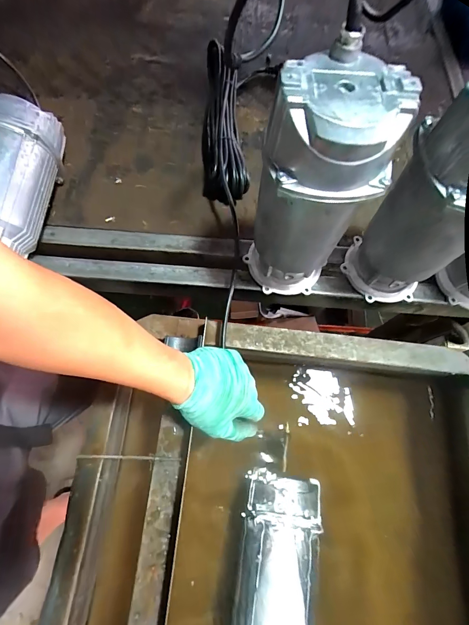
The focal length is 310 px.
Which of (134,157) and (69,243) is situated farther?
(134,157)

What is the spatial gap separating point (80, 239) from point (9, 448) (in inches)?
13.34

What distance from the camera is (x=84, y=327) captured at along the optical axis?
24.7cm

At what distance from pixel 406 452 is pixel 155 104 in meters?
0.92

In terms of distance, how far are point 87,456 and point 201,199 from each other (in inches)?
18.44

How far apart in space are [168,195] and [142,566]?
0.59m

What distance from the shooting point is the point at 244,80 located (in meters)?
0.69

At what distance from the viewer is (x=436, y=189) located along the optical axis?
310 millimetres

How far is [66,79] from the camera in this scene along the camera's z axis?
2.214 feet

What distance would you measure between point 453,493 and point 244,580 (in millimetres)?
416

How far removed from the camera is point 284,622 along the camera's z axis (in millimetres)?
431

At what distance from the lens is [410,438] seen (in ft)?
2.10

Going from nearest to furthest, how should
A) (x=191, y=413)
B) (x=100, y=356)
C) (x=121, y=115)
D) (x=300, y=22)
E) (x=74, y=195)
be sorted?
(x=100, y=356)
(x=191, y=413)
(x=74, y=195)
(x=121, y=115)
(x=300, y=22)

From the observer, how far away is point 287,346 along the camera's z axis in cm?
48.8

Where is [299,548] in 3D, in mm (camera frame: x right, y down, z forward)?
(99, 359, 465)

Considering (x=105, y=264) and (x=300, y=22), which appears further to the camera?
(x=300, y=22)

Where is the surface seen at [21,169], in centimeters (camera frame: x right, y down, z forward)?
(-32.0, -21.4, 46.0)

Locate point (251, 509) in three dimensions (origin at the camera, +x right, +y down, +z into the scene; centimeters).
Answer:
(2.7, 30.8, 48.0)

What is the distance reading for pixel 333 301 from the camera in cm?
54.4

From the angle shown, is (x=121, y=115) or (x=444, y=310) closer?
(x=444, y=310)

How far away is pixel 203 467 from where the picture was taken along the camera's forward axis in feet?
1.84

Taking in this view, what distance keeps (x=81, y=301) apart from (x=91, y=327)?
22 millimetres

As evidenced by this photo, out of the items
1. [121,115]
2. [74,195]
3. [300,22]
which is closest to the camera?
[74,195]
